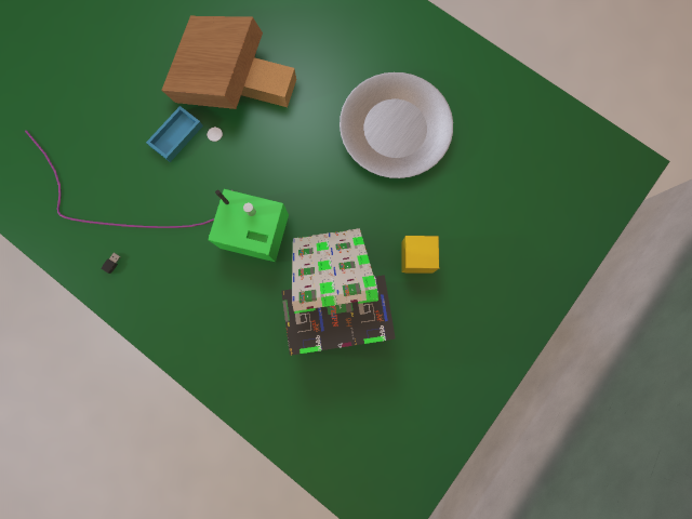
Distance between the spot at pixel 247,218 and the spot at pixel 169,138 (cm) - 21.6 centimetres
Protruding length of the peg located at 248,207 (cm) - 2.2 centimetres
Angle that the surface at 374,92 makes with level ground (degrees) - 20°
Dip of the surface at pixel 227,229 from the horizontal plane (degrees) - 0°
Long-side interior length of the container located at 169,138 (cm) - 7.1 centimetres
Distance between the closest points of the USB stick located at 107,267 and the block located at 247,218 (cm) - 15.2 centimetres
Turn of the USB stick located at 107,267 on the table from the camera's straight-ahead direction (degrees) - 30°
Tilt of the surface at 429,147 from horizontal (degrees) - 21°
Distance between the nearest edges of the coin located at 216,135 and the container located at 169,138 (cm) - 1.3 centimetres
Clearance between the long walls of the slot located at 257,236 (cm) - 1.1 centimetres
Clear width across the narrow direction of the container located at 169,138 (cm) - 3.4 centimetres
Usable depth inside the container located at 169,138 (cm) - 1.1 centimetres
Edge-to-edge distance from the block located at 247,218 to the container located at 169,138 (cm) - 12.5 centimetres
